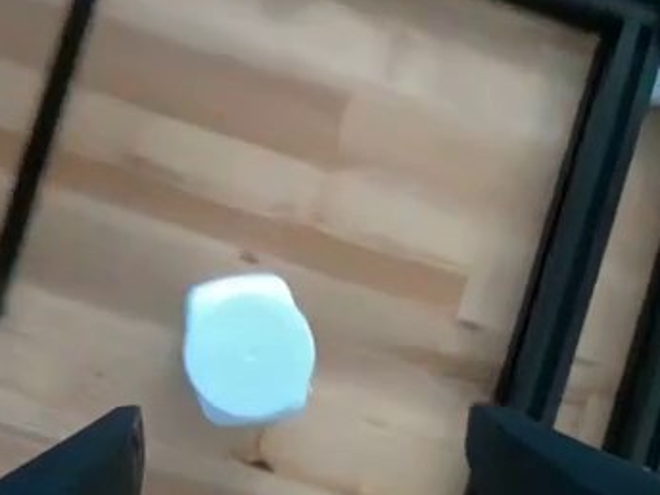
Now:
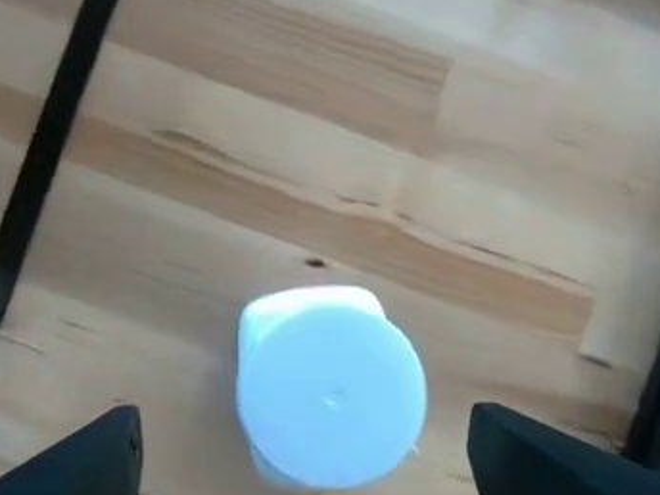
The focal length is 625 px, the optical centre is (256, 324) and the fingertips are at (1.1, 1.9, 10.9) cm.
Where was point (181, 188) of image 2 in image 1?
[141, 202]
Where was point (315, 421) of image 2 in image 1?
[243, 377]
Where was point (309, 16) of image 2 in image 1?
[238, 62]
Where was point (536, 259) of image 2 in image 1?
[421, 248]
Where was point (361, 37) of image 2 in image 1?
[279, 78]
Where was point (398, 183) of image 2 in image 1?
[311, 192]
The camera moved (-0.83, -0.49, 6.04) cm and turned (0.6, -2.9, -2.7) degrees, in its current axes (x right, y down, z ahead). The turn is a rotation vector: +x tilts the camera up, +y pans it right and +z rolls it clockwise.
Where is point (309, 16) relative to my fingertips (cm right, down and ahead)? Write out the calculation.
Match in image 1: (238, 62)
Lens distortion: small
Corrected for the turn = (238, 62) rotated by (-0.6, 2.9, 2.7) degrees = (282, 70)
Parallax in y = 70 - 16 = 54 px
Pixels from centre = 70 - 324 = -254 px
Depth = (focal length * move down - pixels from centre * move ahead) / parallax = (625 * (-0.49) - (-254) * 6.04) / 54 = (-306.25 - (-1534.16)) / 54 = 1227.91 / 54 = 22.7 cm
Right of the camera = (x - centre x) * depth / focal length = (309 - 256) * 22.7 / 625 = 1.9 cm
Down from the camera = (y - centre y) * depth / focal length = (16 - 324) * 22.7 / 625 = -11.2 cm
Offset = (right, down, depth) - fingertips = (1.9, -11.2, 22.7) - (1.1, 1.9, 10.9) = (0.8, -13.1, 11.8) cm
Is that point where the fingertips would close? no
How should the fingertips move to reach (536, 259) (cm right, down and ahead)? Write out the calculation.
Match in image 1: (421, 248)
Lens distortion: small
Corrected for the turn = (421, 248) rotated by (-0.6, 2.9, 2.7) degrees = (458, 262)
Parallax in x = 458 - 536 = -78 px
Pixels from centre = 458 - 256 = 202 px
Depth = (focal length * move right - pixels from centre * move ahead) / parallax = (625 * (-0.83) - 202 * 6.04) / (-78) = (-518.75 - 1220.08) / (-78) = -1738.83 / (-78) = 22.3 cm
Right of the camera = (x - centre x) * depth / focal length = (536 - 256) * 22.3 / 625 = 10.0 cm
Down from the camera = (y - centre y) * depth / focal length = (259 - 324) * 22.3 / 625 = -2.3 cm
Offset = (right, down, depth) - fingertips = (10.0, -2.3, 22.3) - (1.1, 1.9, 10.9) = (8.9, -4.2, 11.4) cm
Is that point where the fingertips would close? no
